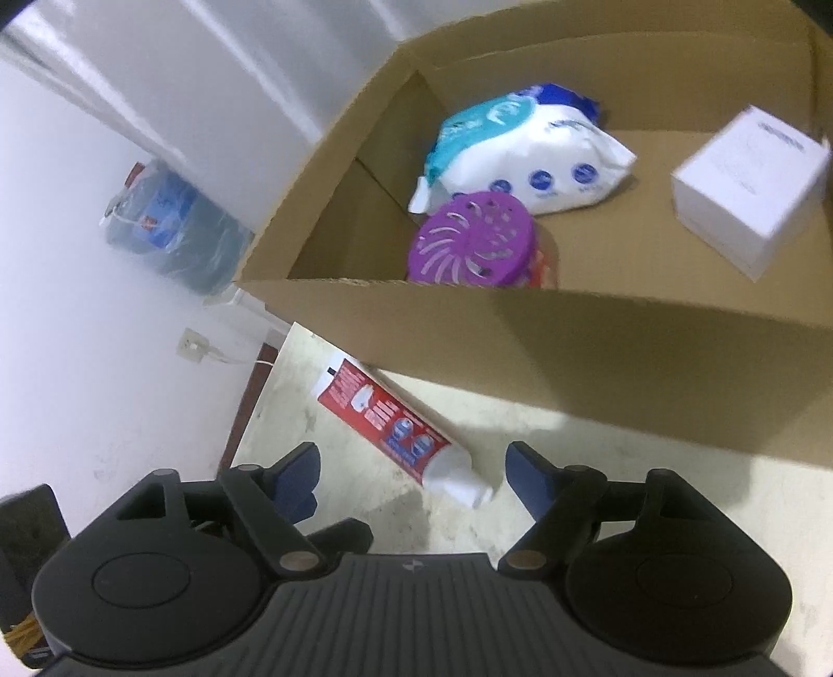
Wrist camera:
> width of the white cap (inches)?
0.7 in
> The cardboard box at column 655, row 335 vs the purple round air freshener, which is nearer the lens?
the cardboard box
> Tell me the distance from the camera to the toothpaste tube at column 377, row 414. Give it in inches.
8.4 in
